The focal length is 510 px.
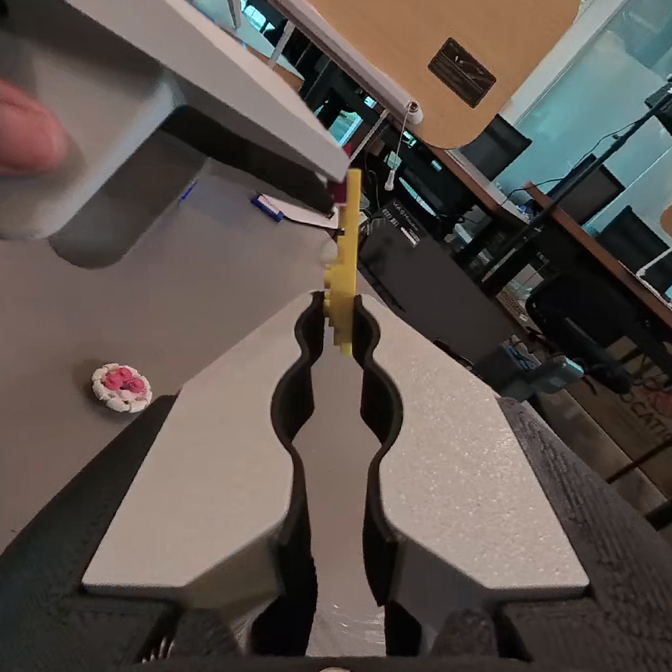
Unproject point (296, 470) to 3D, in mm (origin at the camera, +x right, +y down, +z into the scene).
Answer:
(-6, 21, 81)

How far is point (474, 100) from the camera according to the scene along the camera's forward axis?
1.915 ft

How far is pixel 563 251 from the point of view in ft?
5.512

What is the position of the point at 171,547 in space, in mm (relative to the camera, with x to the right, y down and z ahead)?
(-22, 29, 69)

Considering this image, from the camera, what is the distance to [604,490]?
3.01 inches

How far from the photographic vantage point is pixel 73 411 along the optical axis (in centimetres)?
23.0

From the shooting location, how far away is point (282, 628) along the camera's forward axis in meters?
0.219

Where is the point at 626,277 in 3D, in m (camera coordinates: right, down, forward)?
(0.864, -0.173, 1.527)

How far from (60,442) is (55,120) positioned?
0.154m

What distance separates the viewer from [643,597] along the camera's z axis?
62 mm

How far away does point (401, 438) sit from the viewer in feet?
0.283

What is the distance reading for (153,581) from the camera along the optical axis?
65 millimetres

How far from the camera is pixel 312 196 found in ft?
0.486
